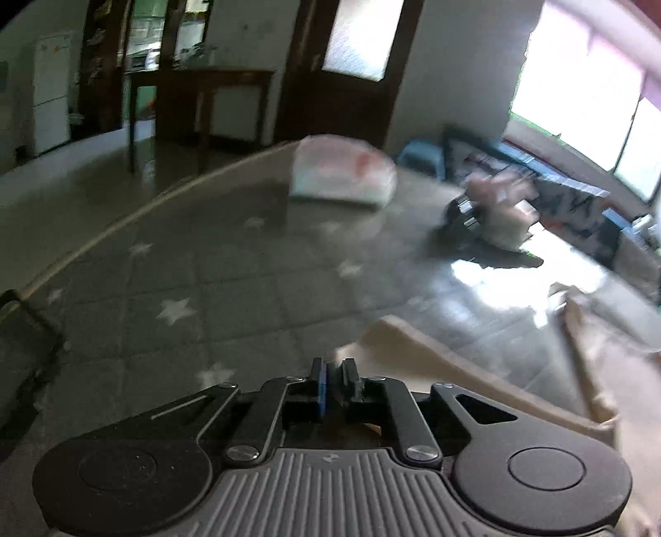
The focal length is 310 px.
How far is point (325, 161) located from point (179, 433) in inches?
13.30

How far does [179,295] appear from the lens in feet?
0.678

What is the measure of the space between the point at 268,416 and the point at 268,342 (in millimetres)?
120

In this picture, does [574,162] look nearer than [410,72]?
No

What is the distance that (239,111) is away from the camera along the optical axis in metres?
2.032

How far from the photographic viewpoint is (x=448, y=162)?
1678mm

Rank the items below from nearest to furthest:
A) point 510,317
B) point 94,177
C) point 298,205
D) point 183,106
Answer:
point 510,317, point 298,205, point 94,177, point 183,106

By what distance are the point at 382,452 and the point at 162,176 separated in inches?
92.86

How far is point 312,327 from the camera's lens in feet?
0.699

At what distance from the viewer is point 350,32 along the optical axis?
178.1 centimetres

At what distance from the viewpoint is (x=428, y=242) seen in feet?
1.154

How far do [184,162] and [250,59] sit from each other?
3.238 ft

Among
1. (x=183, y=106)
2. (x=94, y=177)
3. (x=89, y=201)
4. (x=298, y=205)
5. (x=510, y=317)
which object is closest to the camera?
(x=510, y=317)

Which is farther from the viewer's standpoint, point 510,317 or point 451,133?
point 451,133

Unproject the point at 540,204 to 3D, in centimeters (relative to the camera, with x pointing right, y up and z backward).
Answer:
(136.4, 56.4, -160.3)

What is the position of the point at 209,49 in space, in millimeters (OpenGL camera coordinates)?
(-952, 1874, -1683)

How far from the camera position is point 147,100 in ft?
7.598

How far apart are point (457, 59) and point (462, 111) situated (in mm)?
386

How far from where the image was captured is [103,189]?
1.626 m

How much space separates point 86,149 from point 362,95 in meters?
2.834

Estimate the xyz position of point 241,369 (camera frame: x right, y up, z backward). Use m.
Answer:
(-0.054, -0.047, -0.174)

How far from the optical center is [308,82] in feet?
6.647

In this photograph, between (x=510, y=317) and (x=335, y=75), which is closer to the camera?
(x=510, y=317)
